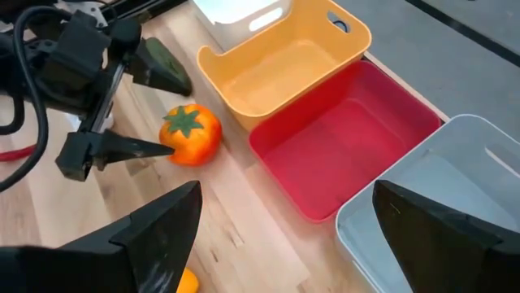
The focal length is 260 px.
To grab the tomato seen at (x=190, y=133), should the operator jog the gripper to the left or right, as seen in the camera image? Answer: Left.
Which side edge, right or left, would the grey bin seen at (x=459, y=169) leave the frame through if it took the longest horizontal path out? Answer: Left.
